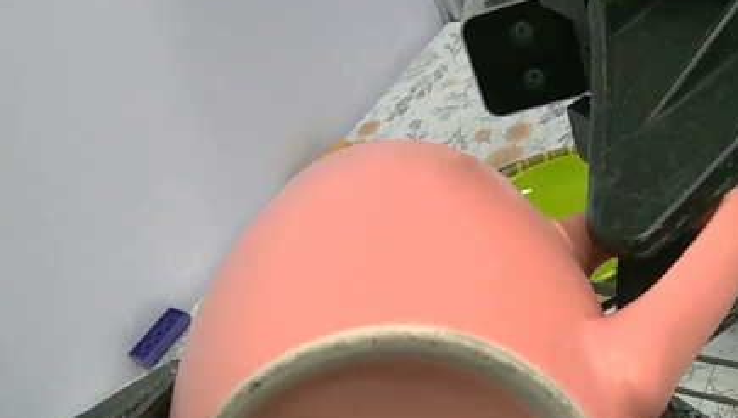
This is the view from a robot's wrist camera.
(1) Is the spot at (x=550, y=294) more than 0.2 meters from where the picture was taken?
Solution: Nope.
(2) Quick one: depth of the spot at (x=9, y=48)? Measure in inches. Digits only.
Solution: 24.0
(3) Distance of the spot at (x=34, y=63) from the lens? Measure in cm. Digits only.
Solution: 62.5
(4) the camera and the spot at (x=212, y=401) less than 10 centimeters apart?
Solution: Yep.
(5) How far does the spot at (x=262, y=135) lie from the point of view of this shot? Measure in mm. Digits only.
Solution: 793
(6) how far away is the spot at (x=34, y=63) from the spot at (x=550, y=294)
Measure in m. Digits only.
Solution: 0.618
